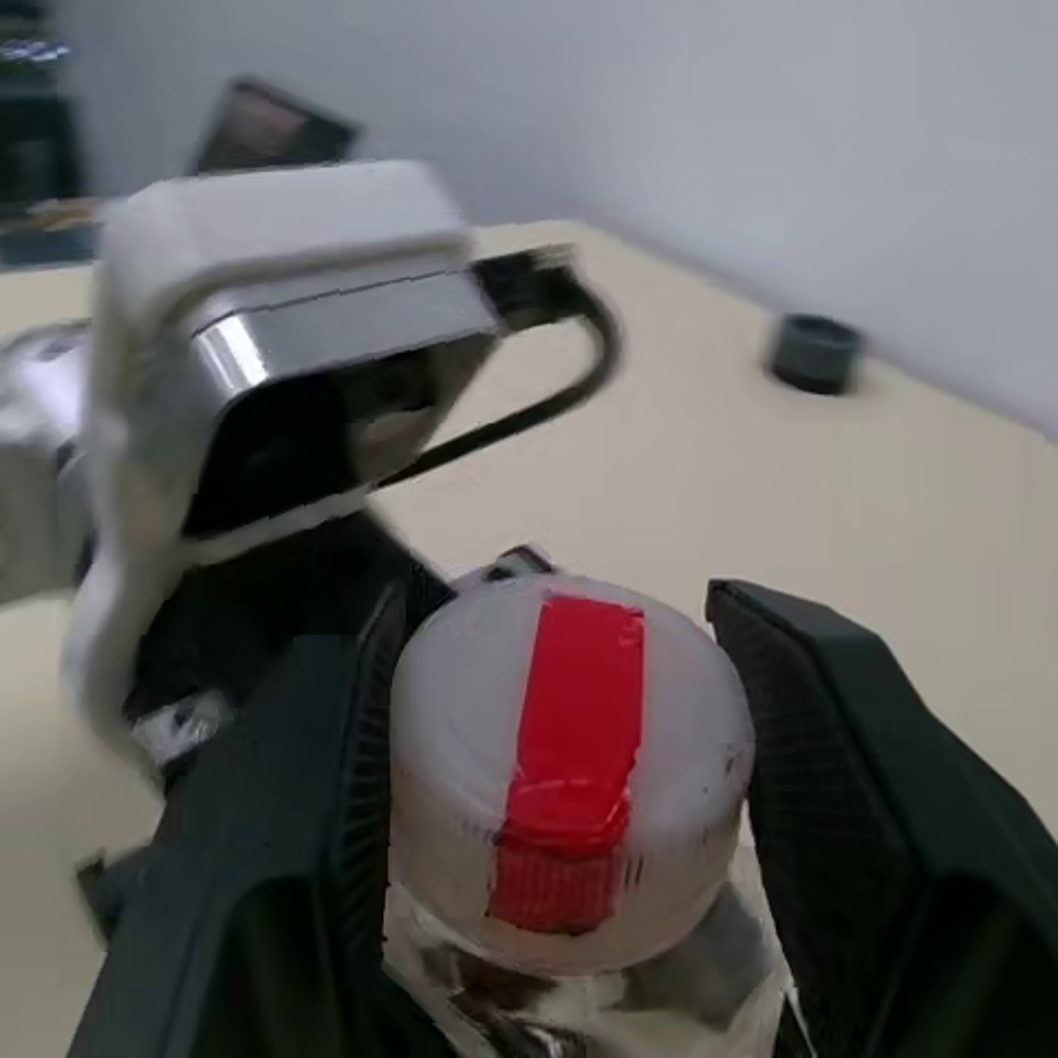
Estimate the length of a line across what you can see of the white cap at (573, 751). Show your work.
True size: about 4.0 cm
Opposite edges: (573, 578), (573, 973)
Size in pixels = 973 - 578 = 395 px
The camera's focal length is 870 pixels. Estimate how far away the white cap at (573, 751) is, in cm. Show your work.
Depth = focal length * true size / size in pixels = 870 * 4.0 / 395 = 8.8 cm
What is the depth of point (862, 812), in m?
0.07
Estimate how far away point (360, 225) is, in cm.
11.3
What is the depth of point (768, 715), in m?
0.08
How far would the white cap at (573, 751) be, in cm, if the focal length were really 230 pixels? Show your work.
Depth = focal length * true size / size in pixels = 230 * 4.0 / 395 = 2.3 cm
